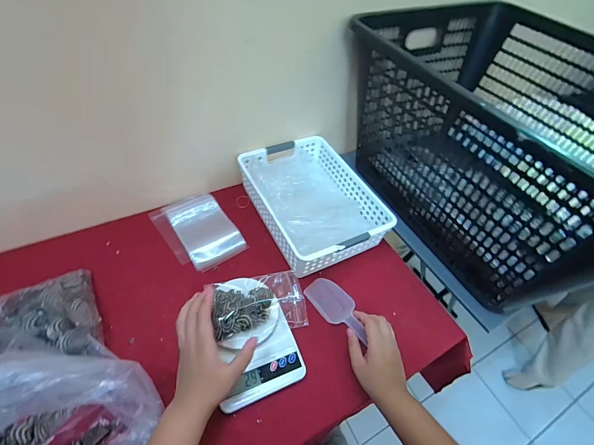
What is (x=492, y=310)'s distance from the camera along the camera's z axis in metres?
0.534

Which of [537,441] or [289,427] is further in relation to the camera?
[537,441]

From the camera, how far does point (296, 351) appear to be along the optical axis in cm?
46.3

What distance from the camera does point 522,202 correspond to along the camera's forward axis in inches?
14.83

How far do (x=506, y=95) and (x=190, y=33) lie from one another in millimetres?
757

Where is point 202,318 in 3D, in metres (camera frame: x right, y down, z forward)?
(-0.116, 0.119, 0.376)

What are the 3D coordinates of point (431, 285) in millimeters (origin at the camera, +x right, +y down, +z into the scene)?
(261, 123, 591)

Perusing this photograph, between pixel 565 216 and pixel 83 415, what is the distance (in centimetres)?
62.8

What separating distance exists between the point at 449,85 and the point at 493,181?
14.2 centimetres

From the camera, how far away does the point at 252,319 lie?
17.86 inches

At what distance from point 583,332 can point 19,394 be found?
4.838ft

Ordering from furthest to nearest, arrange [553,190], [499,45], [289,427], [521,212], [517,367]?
[517,367] → [499,45] → [289,427] → [521,212] → [553,190]

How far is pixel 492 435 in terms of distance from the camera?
1287mm

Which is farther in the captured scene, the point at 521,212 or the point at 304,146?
the point at 304,146

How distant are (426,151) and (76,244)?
644 millimetres

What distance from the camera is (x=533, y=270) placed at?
1.349 ft

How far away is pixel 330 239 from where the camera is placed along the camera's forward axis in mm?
563

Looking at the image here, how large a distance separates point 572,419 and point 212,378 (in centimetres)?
159.6

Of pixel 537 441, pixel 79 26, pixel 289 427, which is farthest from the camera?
pixel 537 441

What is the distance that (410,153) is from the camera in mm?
528

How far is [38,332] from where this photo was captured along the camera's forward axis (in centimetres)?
42.5

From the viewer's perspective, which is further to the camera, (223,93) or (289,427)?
(223,93)

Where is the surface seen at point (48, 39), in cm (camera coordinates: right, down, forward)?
(-48.2, -35.7, 59.1)
